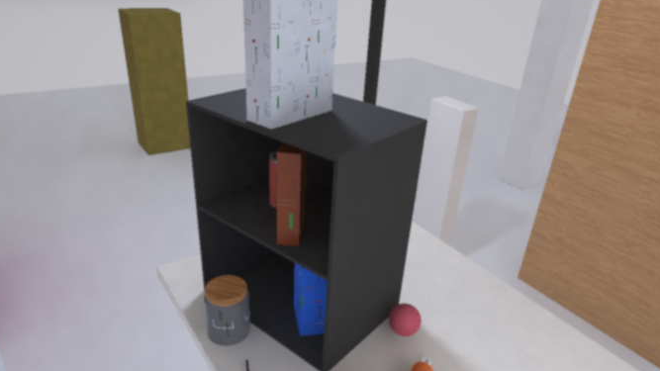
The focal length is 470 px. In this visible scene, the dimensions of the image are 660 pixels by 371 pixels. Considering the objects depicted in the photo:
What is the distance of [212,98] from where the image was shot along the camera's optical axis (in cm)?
89.8

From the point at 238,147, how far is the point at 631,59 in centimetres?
141.1

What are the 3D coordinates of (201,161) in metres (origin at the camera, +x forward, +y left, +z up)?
(0.936, 0.253, 0.046)

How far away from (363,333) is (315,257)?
0.231 meters

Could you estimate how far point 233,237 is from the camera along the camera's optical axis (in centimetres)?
107.6

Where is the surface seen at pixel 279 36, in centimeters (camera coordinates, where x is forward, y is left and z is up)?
(71.4, 7.5, 22.2)

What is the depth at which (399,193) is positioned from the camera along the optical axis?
85.8 centimetres

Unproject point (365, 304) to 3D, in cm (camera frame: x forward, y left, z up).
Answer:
(90.3, -6.8, -23.0)

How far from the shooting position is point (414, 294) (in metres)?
1.090

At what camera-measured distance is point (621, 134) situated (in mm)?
1686

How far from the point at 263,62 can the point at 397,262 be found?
47.6 cm

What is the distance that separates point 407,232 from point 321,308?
0.745 feet

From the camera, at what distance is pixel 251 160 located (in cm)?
104.3

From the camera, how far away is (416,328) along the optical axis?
3.077 ft

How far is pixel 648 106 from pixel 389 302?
1244mm

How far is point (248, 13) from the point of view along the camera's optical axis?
71.5cm

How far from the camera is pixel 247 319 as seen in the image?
3.028 feet

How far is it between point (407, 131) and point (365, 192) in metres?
0.133
